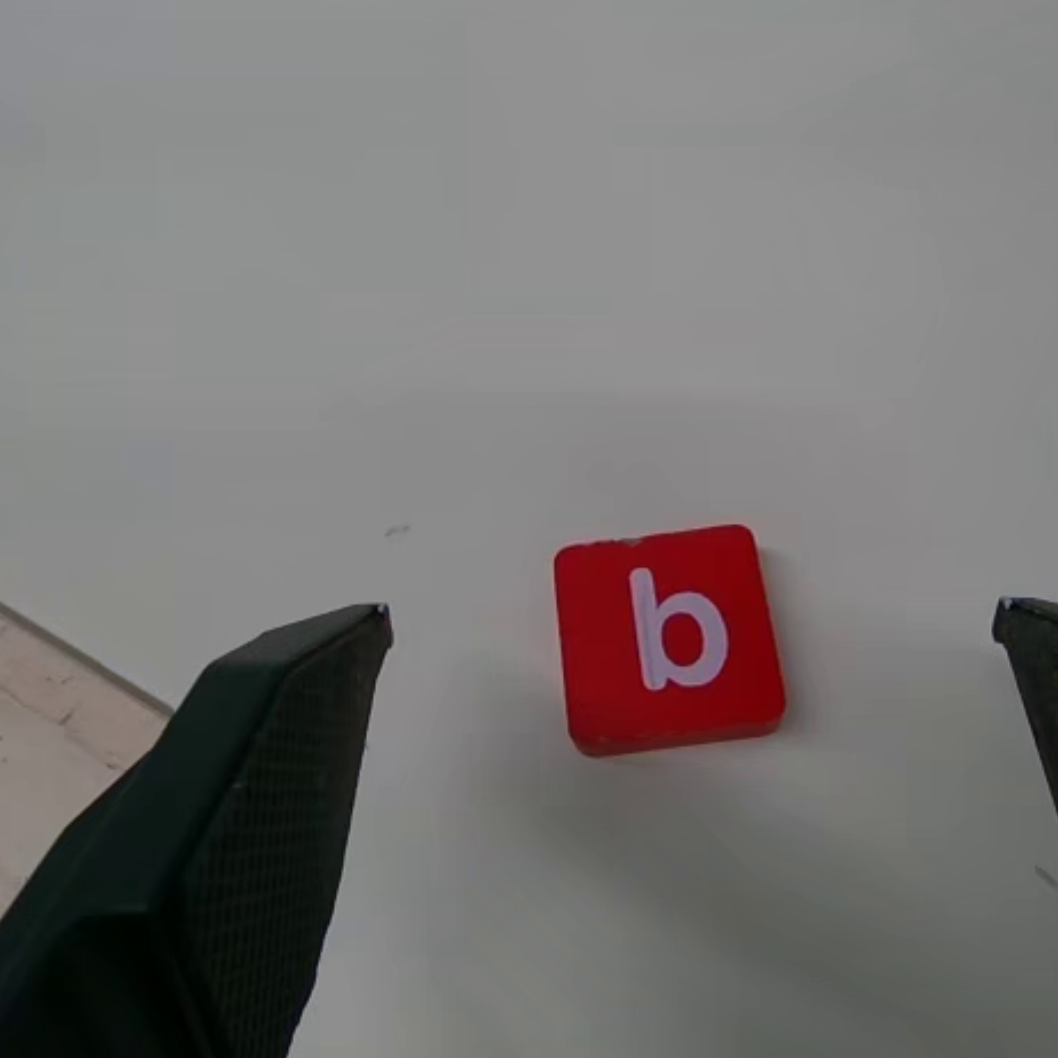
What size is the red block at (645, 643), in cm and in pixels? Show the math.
Actual size ≈ 3.1 cm
Endpoints: (561, 654), (770, 627)
Apparent size = √((770 - 561)² + (654 - 627)²) = 211 px
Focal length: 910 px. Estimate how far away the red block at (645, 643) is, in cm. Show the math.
Depth = focal length · actual size / apparent size = 910 · 3.1 / 211 = 13.4 cm
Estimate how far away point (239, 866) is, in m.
0.064
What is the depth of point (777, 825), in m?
0.128
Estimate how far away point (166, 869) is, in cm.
5.7
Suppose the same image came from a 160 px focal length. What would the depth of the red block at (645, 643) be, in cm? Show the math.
Depth = focal length · actual size / apparent size = 160 · 3.1 / 211 = 2.4 cm
